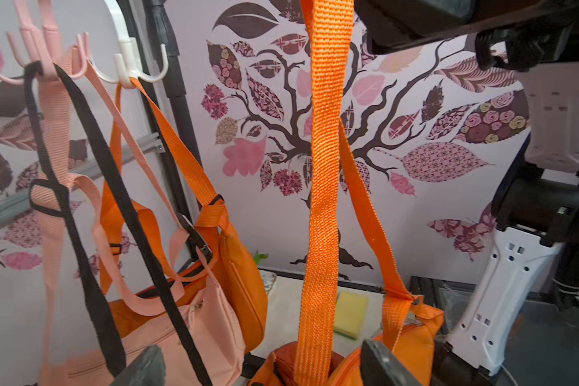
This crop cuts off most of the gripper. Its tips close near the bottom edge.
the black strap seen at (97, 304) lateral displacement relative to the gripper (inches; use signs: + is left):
5.5
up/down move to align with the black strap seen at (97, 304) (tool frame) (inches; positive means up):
-3.4
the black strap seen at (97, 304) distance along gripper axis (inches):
4.3
